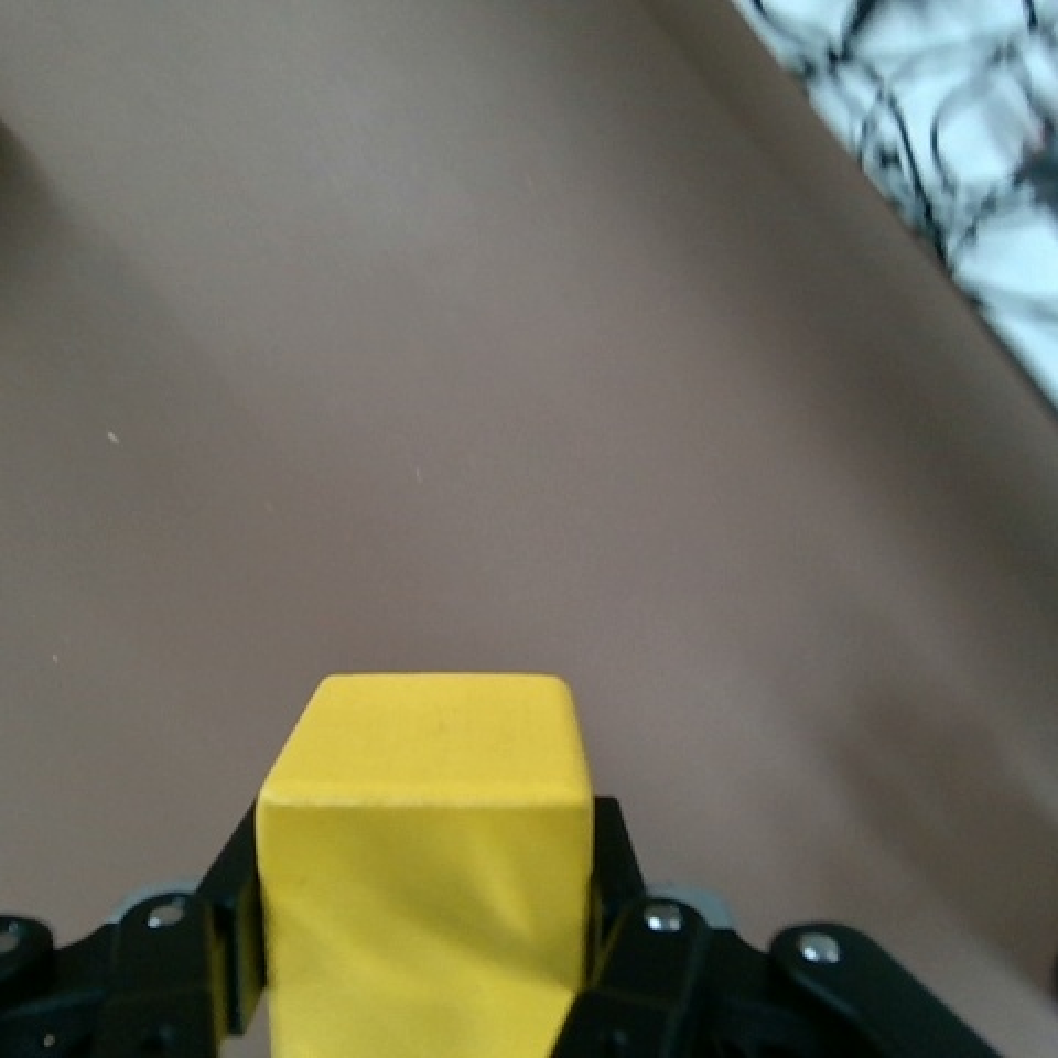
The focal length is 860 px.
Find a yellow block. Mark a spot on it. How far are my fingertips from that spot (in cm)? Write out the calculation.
Where the fingertips would meet: at (443, 843), depth ≈ 16.4 cm
Yellow block: at (422, 799), depth ≈ 12.3 cm
Forward = object depth - fingertip depth = 12.3 - 16.4 = -4.1 cm
Right of the fingertips ≈ 0.0 cm
Down from the fingertips ≈ -2.1 cm
Distance = √(forward² + right² + down²) = √((-4.1)² + 0.0² + (-2.1)²) = 4.6 cm
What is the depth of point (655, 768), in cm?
55.5
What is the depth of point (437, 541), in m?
0.535
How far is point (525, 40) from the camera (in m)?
0.499
